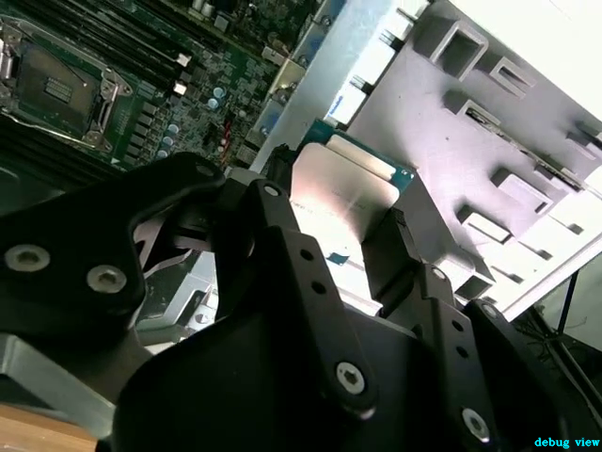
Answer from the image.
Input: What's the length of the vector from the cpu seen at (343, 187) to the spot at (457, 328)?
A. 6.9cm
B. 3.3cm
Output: A
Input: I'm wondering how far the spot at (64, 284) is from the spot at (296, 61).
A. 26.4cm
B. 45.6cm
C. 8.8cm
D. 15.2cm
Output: D
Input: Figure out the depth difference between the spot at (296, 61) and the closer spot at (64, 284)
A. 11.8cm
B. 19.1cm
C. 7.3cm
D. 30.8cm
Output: A
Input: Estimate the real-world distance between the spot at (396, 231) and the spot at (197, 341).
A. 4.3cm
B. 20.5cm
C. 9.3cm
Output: C
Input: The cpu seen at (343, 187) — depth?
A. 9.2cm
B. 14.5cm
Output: B
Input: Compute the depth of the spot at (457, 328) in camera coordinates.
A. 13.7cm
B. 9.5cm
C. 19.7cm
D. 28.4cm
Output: B
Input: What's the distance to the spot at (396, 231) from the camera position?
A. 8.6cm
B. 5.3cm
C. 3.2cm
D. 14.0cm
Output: D
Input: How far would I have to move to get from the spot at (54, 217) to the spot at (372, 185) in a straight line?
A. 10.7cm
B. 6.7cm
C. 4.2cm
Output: A
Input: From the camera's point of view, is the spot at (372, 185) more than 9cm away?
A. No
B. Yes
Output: B
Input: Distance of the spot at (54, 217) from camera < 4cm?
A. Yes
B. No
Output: B
